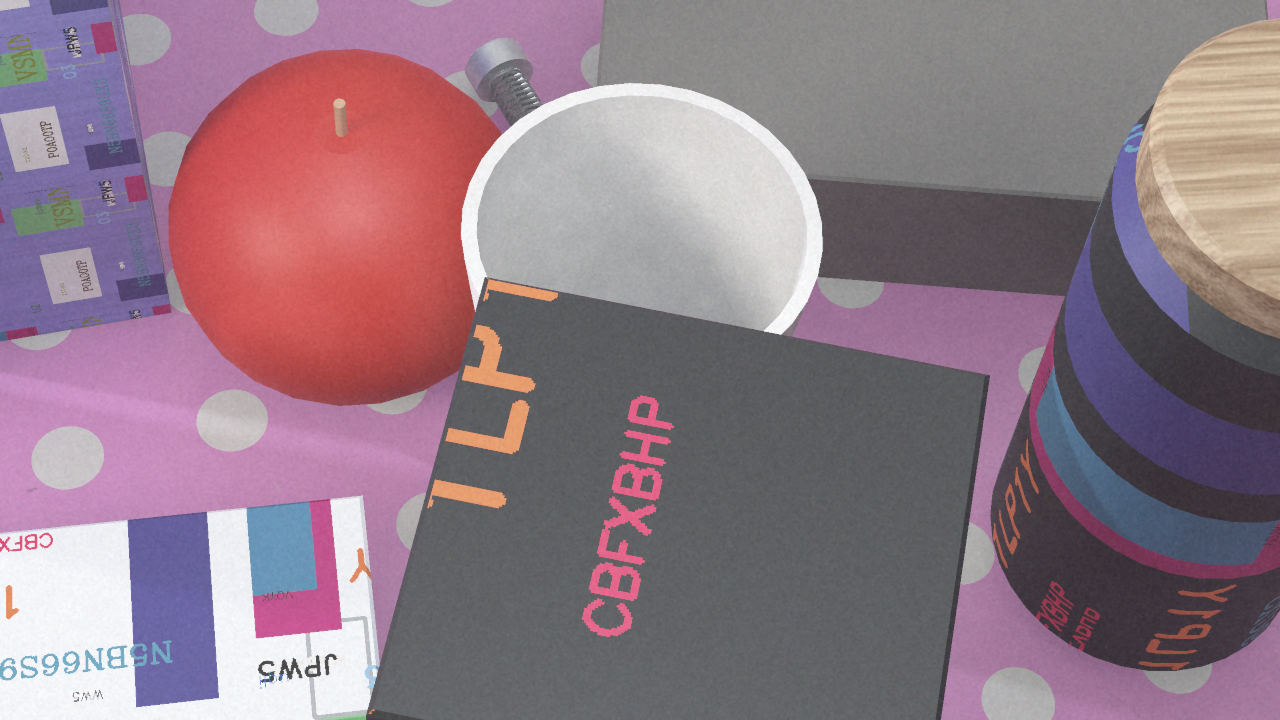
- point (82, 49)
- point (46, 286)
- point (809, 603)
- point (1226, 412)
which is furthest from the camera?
point (46, 286)

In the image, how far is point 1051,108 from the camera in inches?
22.93

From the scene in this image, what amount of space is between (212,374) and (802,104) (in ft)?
0.50

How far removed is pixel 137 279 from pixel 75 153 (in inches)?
2.07

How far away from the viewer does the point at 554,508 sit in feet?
1.11

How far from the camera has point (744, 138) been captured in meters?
0.50

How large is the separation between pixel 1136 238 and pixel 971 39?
150 millimetres

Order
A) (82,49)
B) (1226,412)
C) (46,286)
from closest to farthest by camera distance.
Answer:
1. (1226,412)
2. (82,49)
3. (46,286)

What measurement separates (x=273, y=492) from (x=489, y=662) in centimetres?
24.9

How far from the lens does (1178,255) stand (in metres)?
0.44

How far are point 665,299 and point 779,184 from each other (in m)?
0.06

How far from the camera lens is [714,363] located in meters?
0.35

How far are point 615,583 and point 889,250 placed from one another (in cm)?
27.2

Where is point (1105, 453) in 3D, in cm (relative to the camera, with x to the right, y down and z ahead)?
(9.2, 1.8, 49.1)

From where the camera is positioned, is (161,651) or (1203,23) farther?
(1203,23)

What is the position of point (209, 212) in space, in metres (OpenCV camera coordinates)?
(-0.092, -0.031, 0.532)

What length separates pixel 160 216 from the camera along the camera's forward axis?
605 mm

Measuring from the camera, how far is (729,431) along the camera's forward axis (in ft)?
1.14

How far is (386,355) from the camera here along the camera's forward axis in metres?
0.54

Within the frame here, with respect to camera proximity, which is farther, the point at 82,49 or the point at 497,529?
the point at 82,49

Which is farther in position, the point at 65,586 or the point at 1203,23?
the point at 1203,23

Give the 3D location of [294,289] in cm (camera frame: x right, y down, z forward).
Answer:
(-7.3, -1.5, 52.5)

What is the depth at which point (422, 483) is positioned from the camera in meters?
0.57
